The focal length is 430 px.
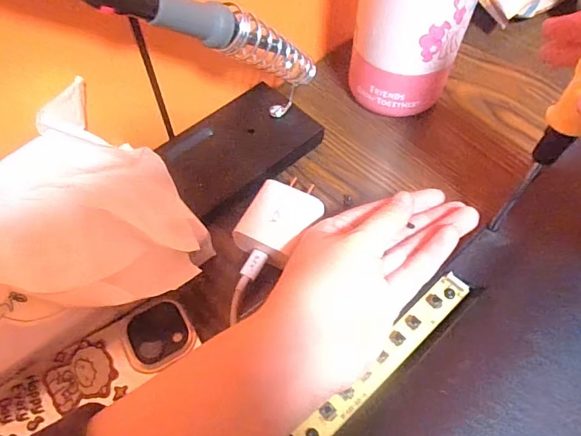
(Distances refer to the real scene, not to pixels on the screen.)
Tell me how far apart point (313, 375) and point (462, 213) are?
11.5 cm

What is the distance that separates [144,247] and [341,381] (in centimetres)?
11.7

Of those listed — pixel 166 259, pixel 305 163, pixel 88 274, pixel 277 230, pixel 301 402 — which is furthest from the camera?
pixel 305 163

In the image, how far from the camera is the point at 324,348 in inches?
7.11

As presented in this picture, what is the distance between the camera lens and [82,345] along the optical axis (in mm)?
227

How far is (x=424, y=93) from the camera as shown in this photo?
0.31 meters

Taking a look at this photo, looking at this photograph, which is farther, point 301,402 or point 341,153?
point 341,153

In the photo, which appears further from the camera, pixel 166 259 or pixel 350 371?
pixel 166 259

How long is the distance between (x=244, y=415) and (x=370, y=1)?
24.5 cm

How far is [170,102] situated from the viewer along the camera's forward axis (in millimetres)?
282

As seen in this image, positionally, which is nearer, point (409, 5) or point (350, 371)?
point (350, 371)

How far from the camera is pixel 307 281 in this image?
0.627 ft

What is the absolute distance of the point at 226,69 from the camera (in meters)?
0.30

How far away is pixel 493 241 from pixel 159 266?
0.19 metres

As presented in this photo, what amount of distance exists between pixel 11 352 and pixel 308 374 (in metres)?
0.15

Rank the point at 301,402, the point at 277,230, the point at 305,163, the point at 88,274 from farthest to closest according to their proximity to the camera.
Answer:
the point at 305,163 > the point at 277,230 > the point at 88,274 > the point at 301,402

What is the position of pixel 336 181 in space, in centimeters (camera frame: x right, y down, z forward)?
(3.2, -2.6, 30.1)

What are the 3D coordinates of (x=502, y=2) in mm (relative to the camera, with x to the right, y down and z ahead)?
(173, -176, 356)

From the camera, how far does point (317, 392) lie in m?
0.18

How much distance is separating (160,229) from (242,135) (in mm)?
104

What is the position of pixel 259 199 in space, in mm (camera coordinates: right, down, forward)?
(-19, -11, 262)

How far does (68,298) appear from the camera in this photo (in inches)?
7.75

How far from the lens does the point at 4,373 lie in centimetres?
20.7
